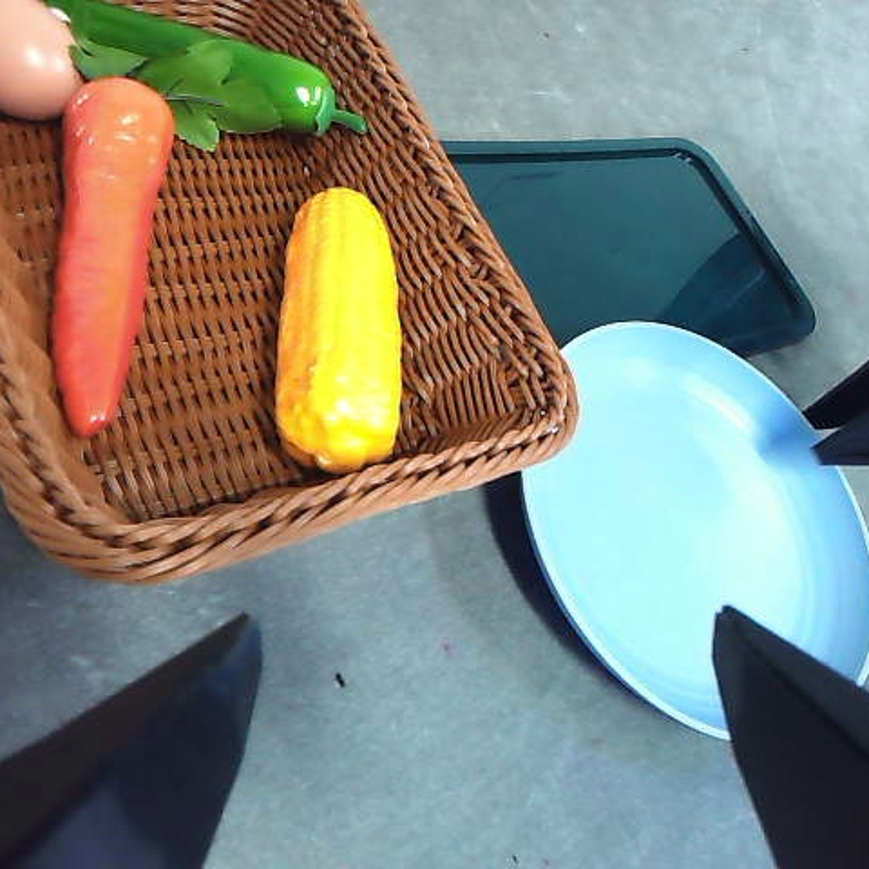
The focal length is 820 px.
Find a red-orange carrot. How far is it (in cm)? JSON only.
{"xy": [120, 125], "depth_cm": 29.8}
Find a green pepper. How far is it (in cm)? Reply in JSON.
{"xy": [219, 82], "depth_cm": 34.2}
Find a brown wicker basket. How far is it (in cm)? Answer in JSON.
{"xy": [189, 487], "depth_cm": 28.6}
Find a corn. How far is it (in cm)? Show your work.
Position in the image: (337, 379)
Opposite edges: (281, 330), (399, 330)
Size in pixels = 399 − 281 = 118 px
Physical size ≈ 4.3 cm
Depth = focal length × physical size / size in pixels = 820 × 4.3 / 118 = 29.9 cm
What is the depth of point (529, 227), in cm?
45.2
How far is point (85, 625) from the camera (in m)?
0.262
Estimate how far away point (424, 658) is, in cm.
30.7
